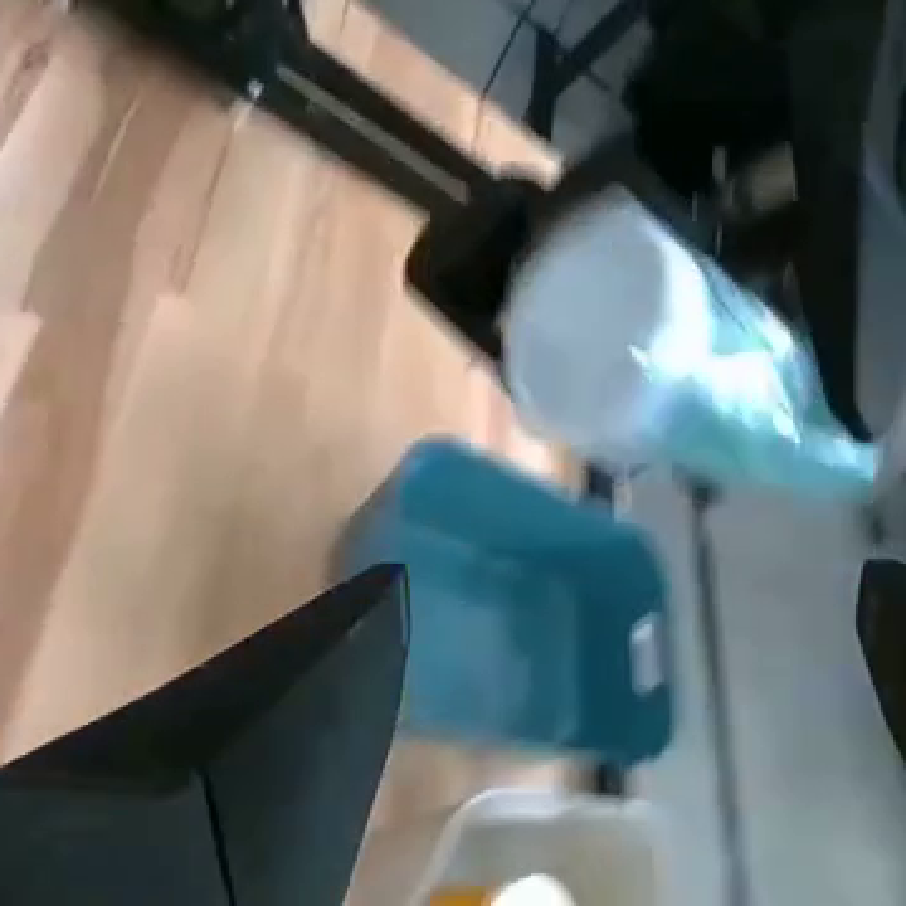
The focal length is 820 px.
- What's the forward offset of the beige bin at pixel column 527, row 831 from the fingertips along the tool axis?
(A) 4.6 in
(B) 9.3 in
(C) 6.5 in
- B
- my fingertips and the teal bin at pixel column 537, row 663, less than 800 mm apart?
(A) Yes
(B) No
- A
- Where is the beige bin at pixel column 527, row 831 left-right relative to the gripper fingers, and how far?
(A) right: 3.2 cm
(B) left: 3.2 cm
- B
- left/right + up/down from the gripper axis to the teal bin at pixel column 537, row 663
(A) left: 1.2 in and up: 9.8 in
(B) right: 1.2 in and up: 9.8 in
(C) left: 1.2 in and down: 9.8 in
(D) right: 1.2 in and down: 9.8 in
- C
